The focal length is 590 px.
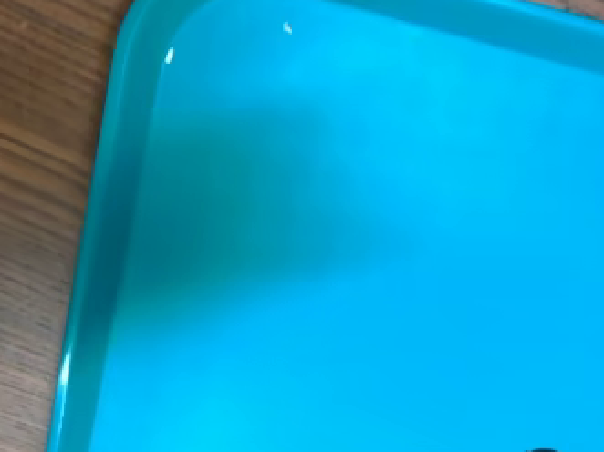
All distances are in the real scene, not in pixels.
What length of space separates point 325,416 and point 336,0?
169 millimetres

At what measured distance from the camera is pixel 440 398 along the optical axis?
0.266m

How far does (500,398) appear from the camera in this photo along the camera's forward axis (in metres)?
0.271

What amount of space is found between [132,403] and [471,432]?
0.154 metres

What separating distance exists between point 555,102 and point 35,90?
0.192m

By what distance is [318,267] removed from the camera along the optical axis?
240mm

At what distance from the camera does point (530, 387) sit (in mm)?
271

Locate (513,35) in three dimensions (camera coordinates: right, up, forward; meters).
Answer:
(0.073, 0.067, 0.222)

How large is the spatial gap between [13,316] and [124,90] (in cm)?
10.4

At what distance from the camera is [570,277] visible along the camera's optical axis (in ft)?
0.847

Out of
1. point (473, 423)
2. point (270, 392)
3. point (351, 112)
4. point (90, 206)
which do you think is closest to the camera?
point (90, 206)

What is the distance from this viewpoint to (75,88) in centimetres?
20.7

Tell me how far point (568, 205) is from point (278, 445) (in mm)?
158

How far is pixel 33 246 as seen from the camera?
22.0cm

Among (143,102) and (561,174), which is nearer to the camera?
(143,102)

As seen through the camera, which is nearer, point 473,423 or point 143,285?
point 143,285

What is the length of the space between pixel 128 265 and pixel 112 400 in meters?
0.062

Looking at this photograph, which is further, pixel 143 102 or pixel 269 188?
pixel 269 188

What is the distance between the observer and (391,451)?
27.1 cm

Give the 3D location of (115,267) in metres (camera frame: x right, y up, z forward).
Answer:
(-0.072, -0.016, 0.223)

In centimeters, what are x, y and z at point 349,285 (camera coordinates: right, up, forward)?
(1.9, -2.4, 24.4)

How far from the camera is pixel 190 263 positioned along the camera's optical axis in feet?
0.757

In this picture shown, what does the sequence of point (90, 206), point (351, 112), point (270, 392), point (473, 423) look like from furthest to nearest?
1. point (473, 423)
2. point (270, 392)
3. point (351, 112)
4. point (90, 206)
